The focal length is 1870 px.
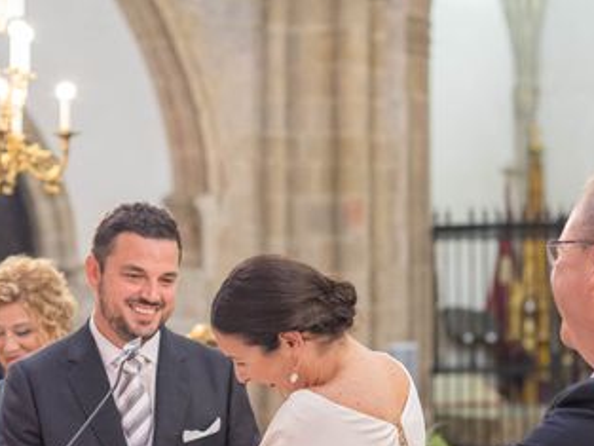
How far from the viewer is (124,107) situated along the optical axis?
44.8 ft

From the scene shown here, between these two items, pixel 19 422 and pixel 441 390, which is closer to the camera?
pixel 19 422

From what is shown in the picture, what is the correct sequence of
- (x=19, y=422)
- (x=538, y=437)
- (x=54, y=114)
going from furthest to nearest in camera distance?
(x=54, y=114)
(x=19, y=422)
(x=538, y=437)

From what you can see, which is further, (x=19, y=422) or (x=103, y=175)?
(x=103, y=175)

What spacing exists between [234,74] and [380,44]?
114 cm

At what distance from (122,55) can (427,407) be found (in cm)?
365

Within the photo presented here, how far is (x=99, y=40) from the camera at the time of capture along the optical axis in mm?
13540

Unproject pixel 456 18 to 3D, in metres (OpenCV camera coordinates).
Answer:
(1.81, -2.33, 21.47)

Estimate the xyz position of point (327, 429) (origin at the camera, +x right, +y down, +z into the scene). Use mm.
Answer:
(52, 352, 3189)

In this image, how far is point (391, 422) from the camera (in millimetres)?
3287

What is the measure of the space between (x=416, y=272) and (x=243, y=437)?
1118 cm

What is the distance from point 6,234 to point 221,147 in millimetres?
1900

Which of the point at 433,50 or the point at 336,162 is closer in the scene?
the point at 336,162

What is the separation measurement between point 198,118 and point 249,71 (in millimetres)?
558

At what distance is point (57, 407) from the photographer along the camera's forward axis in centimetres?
375

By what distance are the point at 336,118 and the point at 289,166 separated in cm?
49

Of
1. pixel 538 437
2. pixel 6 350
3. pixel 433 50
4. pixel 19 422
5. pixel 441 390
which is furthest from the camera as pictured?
pixel 433 50

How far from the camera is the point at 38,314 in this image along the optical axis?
4738 millimetres

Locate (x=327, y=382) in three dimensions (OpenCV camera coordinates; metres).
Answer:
(0.05, 0.28, 3.29)

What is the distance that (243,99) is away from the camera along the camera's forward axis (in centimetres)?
1376

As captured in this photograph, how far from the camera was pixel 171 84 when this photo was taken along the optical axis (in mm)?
13574

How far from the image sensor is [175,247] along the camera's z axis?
382cm

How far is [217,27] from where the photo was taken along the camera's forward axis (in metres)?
13.7
